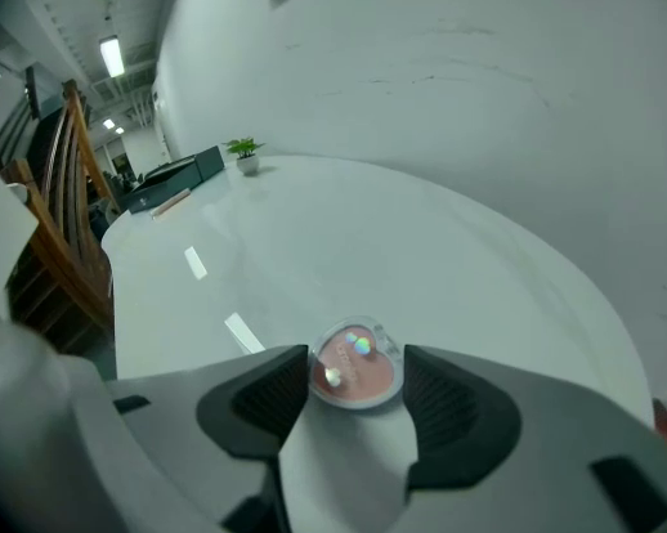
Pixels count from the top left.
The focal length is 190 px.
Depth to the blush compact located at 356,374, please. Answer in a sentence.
That's 10.0 centimetres.
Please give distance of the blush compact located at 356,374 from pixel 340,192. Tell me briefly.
Approximately 27.9 centimetres.
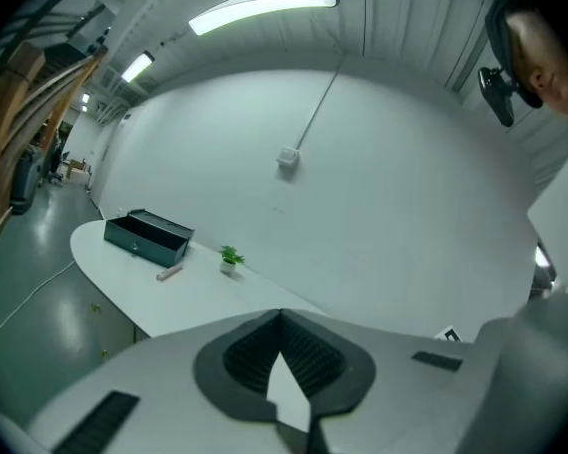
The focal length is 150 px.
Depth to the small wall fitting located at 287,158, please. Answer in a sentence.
That's 70.3 centimetres.
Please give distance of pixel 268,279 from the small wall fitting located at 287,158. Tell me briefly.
Approximately 58.6 centimetres.
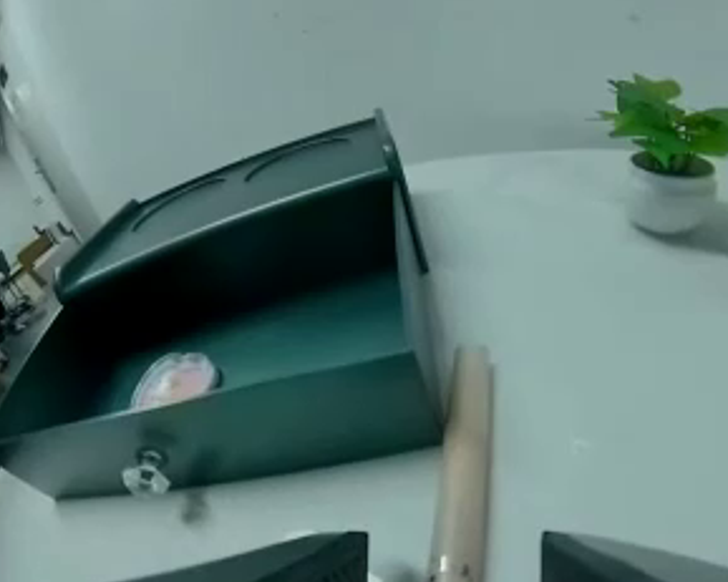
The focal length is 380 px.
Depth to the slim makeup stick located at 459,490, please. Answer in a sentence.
That's 10.6 centimetres.
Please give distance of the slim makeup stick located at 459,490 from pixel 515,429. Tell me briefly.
Approximately 4.0 centimetres.
